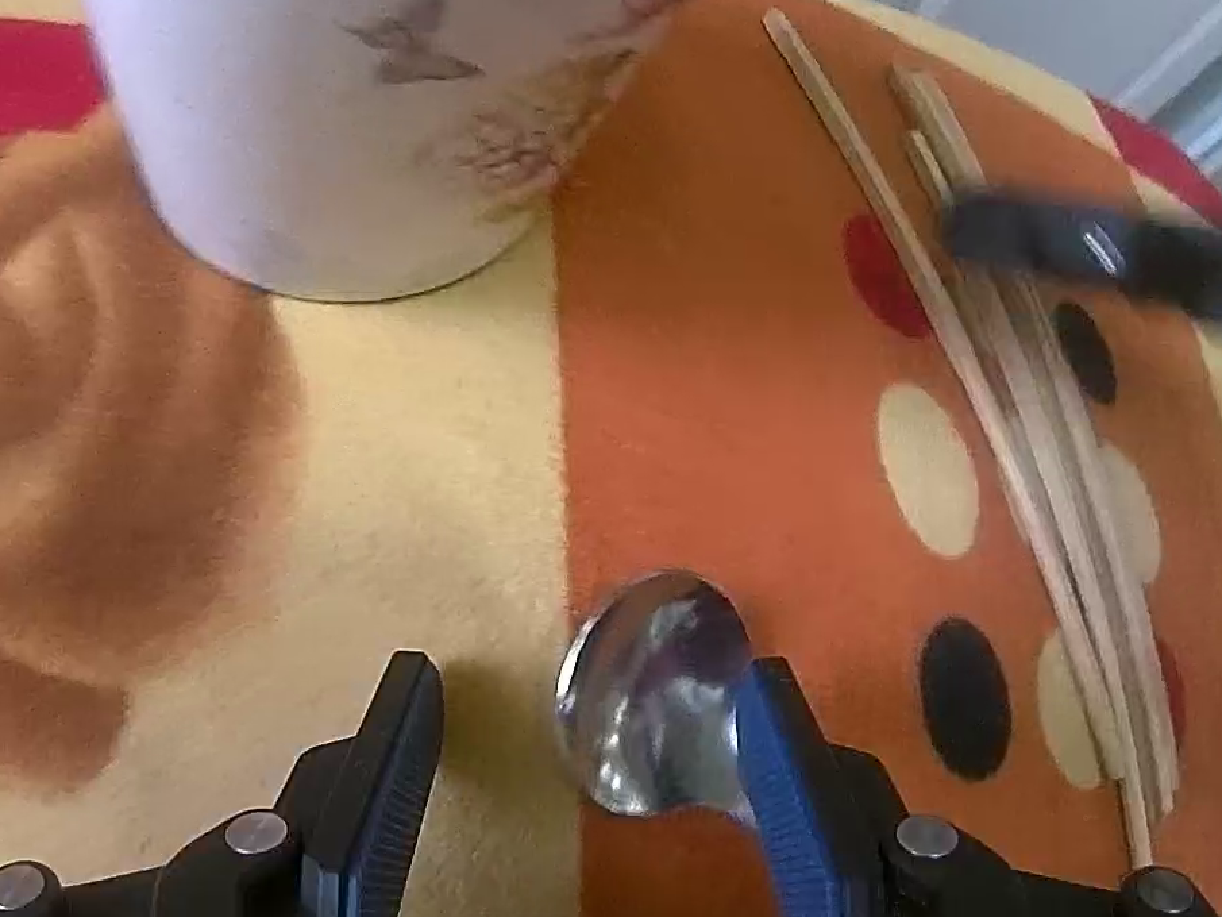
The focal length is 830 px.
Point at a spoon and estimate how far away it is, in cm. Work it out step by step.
Pixel: (652, 670)
Opposite edges: (652, 573), (654, 816)
Span in the image = √((654 − 652)² + (816 − 573)²) = 243 px
Physical span ≈ 4.1 cm
Depth = focal length × physical span ÷ span in the image = 830 × 4.1 ÷ 243 = 14.0 cm
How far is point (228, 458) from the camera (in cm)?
13.2
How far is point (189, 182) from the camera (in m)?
0.12
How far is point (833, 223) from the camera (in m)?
0.20
